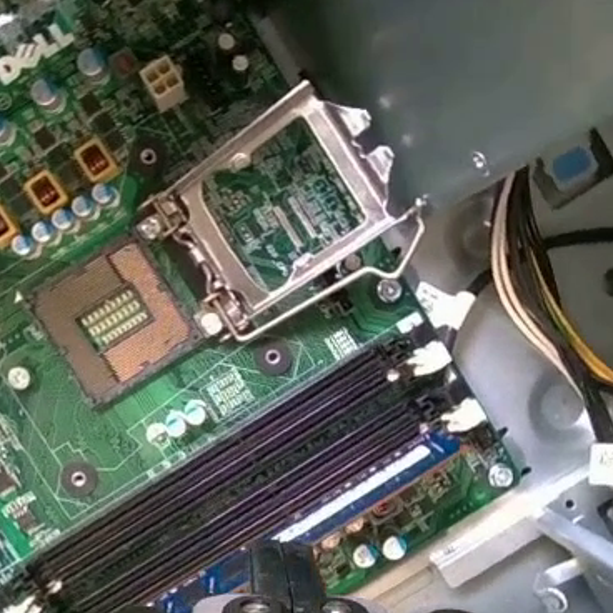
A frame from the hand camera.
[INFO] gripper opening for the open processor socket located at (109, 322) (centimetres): 3.9
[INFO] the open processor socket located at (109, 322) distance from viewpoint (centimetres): 21.2
